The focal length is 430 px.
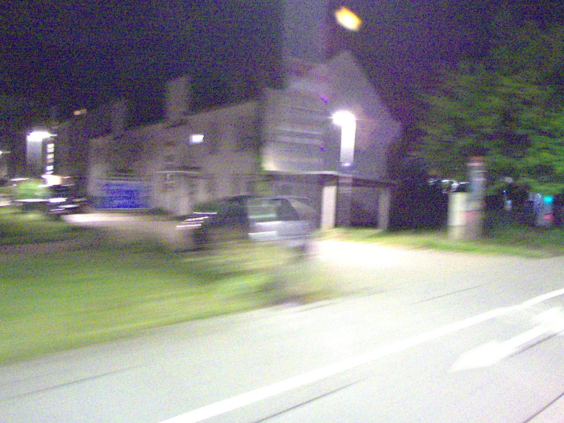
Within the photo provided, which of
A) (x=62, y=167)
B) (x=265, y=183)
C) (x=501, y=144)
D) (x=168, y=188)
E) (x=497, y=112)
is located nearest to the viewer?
(x=497, y=112)

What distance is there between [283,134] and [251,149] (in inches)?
74.3

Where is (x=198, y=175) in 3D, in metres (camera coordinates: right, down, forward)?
(-4.77, -2.01, 25.14)

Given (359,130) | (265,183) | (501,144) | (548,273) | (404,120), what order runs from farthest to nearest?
(404,120) → (359,130) → (265,183) → (501,144) → (548,273)

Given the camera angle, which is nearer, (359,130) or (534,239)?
(534,239)

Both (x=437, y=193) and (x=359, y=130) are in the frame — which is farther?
(x=437, y=193)

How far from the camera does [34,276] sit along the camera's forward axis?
6.37 meters

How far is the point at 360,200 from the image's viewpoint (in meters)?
23.8

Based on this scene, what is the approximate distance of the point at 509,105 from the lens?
12.7 meters

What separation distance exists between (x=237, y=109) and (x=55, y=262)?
15.0m

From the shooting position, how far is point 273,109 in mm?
19782

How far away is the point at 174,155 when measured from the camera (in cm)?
2688

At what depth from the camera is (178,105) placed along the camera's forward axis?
2692cm

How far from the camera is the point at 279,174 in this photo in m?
18.8

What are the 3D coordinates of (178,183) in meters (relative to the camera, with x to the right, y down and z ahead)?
(-6.18, -1.62, 26.14)

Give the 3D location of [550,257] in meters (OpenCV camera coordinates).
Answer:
(6.24, 1.03, 9.47)

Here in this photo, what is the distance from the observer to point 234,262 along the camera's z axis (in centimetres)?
625

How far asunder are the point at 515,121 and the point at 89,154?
39.2 metres

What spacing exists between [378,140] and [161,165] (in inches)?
572

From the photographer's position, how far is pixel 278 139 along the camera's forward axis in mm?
20031

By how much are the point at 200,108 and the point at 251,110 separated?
4.62 m

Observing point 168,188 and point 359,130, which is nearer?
point 359,130

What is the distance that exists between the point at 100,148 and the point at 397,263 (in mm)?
37596
